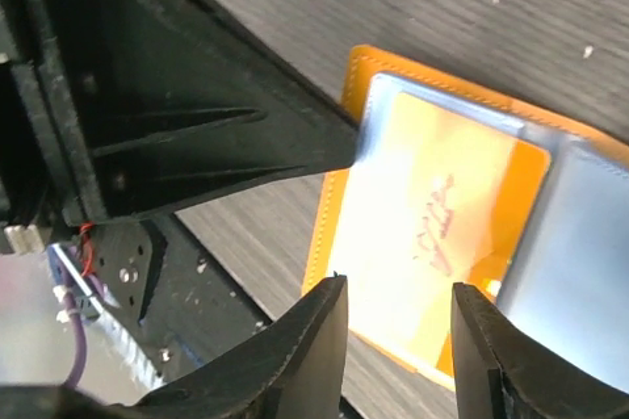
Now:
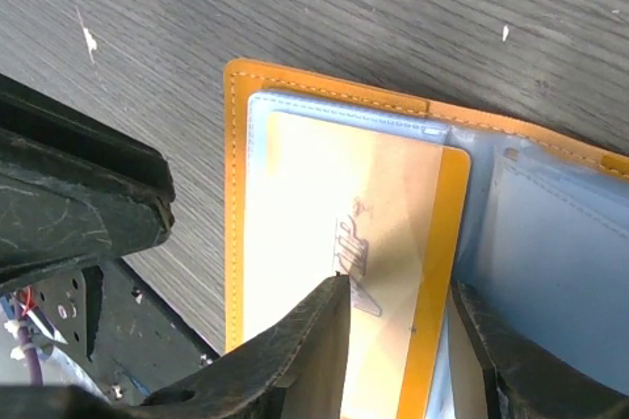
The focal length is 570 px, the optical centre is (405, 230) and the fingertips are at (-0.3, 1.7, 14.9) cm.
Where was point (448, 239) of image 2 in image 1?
[518, 219]
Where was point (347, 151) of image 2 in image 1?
[439, 133]
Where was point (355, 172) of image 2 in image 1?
[446, 155]
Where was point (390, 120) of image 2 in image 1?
[478, 110]
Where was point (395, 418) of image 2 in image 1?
[436, 364]
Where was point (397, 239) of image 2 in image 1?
[474, 214]
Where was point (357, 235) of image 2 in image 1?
[445, 205]
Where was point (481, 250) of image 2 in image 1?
[540, 231]
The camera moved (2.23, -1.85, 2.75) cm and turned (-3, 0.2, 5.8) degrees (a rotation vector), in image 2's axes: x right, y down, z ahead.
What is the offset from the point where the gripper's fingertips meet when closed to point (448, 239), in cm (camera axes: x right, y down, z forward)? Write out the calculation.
Match in image 1: (518, 219)
Lens distortion: small
With the camera's turn undone = (518, 219) rotated by (3, -0.2, -5.8) degrees = (513, 178)
Parallax in x = 513 - 448 = 65 px
Pixels from centre = 513 - 405 = 108 px
Depth = (focal length · move right - pixels from centre · move ahead) / parallax = (570 · 2.23 - 108 · 2.75) / 65 = (1271.1 - 297) / 65 = 974.1 / 65 = 15.0 cm
Right of the camera = (x - centre x) · depth / focal length = (448 - 405) · 15.0 / 570 = 1.1 cm
Down from the camera = (y - centre y) · depth / focal length = (239 - 230) · 15.0 / 570 = 0.2 cm
From the fingertips = (right, down, depth) - fingertips = (1.1, 0.2, 15.0) - (-0.3, 1.7, 14.9) = (1.4, -1.5, 0.1) cm
If I closed now, would that point be between the fingertips? maybe
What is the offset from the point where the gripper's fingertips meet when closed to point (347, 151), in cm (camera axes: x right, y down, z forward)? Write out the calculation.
Match in image 1: (439, 133)
Lens distortion: small
With the camera's turn undone = (439, 133) rotated by (3, -0.2, -5.8) degrees = (426, 99)
Parallax in x = 426 - 347 = 79 px
Pixels from centre = 426 - 405 = 21 px
Depth = (focal length · move right - pixels from centre · move ahead) / parallax = (570 · 2.23 - 21 · 2.75) / 79 = (1271.1 - 57.75) / 79 = 1213.35 / 79 = 15.4 cm
Right of the camera = (x - centre x) · depth / focal length = (347 - 405) · 15.4 / 570 = -1.6 cm
Down from the camera = (y - centre y) · depth / focal length = (151 - 230) · 15.4 / 570 = -2.1 cm
From the fingertips = (right, down, depth) - fingertips = (-1.6, -2.1, 15.4) - (-0.3, 1.7, 14.9) = (-1.3, -3.8, 0.5) cm
If I closed now, would that point be between the fingertips? no
